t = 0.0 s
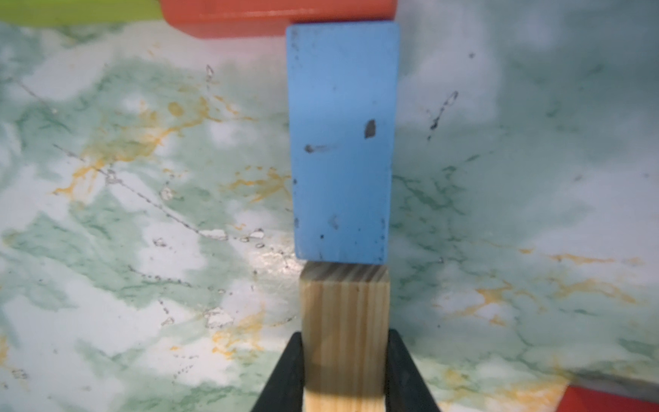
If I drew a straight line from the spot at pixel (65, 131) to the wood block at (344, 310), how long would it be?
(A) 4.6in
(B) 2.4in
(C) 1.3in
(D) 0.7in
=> (A)
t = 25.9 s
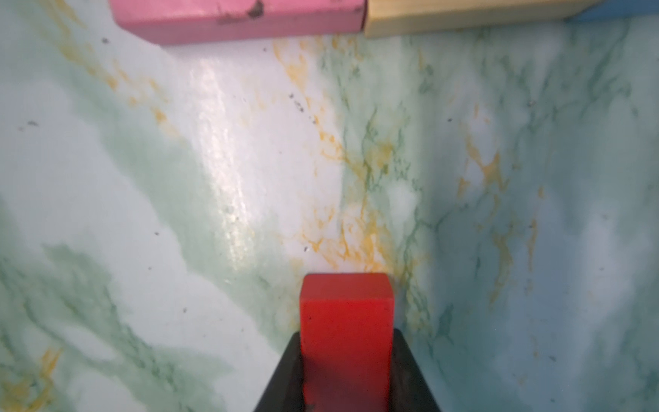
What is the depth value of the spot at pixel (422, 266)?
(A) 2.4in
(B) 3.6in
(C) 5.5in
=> (B)
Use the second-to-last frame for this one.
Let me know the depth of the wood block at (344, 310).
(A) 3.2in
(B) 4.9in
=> (A)
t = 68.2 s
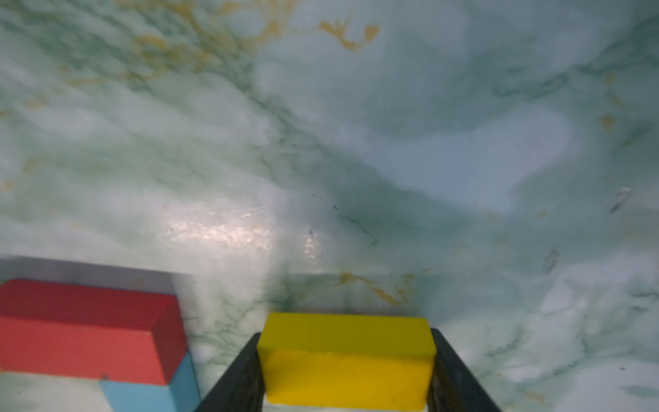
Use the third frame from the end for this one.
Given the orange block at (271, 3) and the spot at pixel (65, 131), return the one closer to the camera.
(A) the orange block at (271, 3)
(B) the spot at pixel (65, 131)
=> (A)
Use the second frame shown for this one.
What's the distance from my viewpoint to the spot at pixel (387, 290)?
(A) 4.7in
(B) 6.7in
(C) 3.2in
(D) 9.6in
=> (C)
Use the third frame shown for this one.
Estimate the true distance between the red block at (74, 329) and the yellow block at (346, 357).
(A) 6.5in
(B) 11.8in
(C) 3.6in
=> (C)
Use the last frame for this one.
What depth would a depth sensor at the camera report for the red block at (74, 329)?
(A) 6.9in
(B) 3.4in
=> (B)
